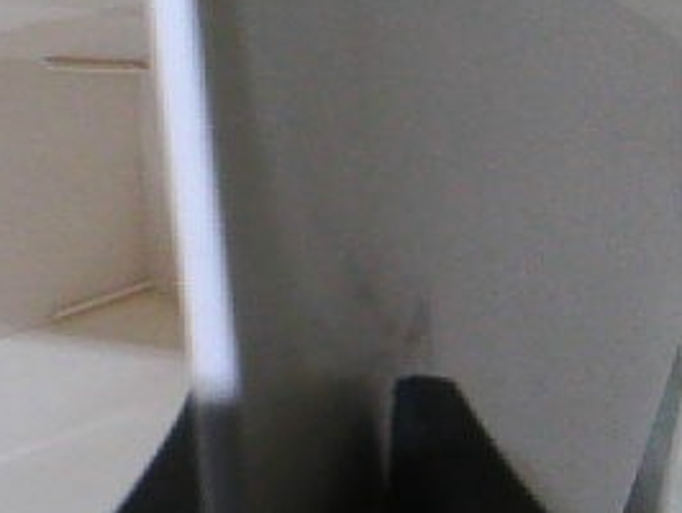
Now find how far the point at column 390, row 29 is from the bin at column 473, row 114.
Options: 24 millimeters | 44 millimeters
24 millimeters
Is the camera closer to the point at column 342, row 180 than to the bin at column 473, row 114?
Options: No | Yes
Yes
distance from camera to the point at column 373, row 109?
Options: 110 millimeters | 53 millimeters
110 millimeters
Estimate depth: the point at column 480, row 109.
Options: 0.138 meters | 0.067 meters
0.138 meters
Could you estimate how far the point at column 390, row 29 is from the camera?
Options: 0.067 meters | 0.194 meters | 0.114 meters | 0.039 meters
0.114 meters
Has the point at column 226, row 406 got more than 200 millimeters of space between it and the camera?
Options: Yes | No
No
